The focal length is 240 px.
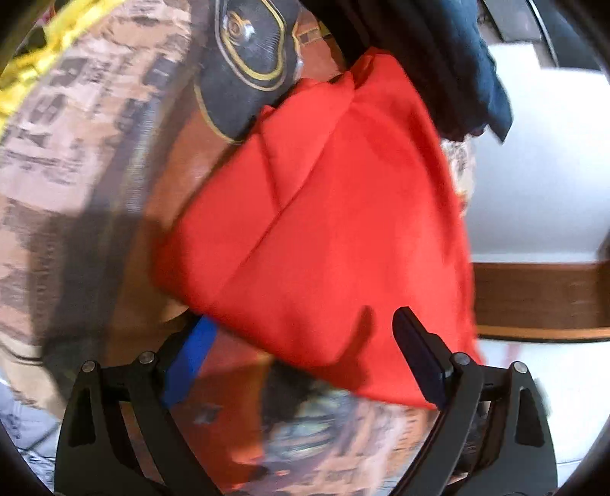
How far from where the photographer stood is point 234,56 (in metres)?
0.11

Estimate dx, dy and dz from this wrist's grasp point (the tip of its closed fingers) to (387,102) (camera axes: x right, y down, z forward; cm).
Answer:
(7.2, -16.0, 3.6)

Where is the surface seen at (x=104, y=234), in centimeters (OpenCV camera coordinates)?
(-9.1, -0.5, 7.7)

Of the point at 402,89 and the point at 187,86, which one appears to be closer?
the point at 187,86

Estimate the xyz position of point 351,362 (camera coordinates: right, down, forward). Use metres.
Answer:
(0.028, 0.069, 0.125)

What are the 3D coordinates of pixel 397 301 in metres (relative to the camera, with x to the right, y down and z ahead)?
(0.064, 0.038, 0.150)

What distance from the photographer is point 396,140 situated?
170mm

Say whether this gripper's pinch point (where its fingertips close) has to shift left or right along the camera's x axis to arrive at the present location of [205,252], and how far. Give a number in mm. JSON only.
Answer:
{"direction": "left", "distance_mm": 42}

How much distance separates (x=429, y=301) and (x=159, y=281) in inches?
7.48

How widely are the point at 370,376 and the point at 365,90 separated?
21.6cm

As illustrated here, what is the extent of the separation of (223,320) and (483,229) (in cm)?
223.9

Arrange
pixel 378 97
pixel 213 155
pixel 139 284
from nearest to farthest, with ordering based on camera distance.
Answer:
pixel 139 284 → pixel 213 155 → pixel 378 97

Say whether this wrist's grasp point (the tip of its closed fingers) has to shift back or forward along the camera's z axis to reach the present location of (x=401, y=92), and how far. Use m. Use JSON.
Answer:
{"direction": "forward", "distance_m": 0.036}

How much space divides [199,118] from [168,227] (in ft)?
0.20

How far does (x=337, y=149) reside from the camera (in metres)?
0.14

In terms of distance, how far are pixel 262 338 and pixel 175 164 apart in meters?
0.10

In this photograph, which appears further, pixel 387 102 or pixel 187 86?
pixel 387 102

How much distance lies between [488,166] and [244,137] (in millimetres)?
1759

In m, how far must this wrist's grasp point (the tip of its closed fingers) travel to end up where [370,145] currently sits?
0.12

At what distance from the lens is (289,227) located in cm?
11.5

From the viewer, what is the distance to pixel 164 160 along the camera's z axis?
96mm

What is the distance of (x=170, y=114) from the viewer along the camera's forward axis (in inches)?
3.58

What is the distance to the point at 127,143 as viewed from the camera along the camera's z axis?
77 millimetres

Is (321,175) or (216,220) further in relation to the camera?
(321,175)

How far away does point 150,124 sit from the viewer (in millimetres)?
84

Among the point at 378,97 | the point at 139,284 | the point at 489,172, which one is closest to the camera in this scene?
the point at 139,284

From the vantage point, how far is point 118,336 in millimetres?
80
